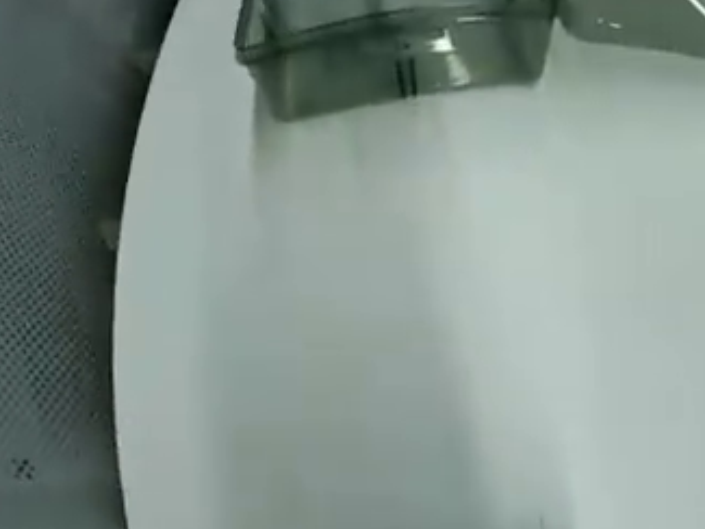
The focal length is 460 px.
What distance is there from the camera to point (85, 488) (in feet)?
0.467

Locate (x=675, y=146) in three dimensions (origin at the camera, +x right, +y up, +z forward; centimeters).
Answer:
(12.6, 5.6, 15.0)

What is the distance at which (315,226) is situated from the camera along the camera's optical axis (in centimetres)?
16.6

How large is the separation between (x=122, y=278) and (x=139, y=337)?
0.030m

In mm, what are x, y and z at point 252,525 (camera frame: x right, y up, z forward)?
(-36, -82, 129)

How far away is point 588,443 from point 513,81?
0.470 feet

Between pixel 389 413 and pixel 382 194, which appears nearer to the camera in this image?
pixel 389 413

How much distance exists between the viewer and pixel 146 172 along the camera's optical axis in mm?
203

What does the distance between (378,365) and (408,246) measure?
4.2cm

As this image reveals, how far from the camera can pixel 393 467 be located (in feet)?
0.416

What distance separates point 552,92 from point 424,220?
0.082 m

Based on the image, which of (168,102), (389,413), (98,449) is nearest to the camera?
(389,413)

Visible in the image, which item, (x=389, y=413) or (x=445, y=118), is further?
(x=445, y=118)

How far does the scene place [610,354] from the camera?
12.5 centimetres

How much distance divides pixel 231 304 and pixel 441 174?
0.290 feet

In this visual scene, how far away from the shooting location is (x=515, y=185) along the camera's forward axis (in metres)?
0.156

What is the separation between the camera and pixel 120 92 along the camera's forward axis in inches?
9.93

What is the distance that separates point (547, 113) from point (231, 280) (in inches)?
5.40

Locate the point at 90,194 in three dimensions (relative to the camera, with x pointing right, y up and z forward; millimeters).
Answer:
(-140, 44, 215)

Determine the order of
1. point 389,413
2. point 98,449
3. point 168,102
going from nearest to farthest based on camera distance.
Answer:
point 389,413, point 98,449, point 168,102

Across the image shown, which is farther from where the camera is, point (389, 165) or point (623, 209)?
point (389, 165)

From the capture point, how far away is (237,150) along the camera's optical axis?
0.629ft

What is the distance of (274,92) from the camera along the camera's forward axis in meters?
0.171
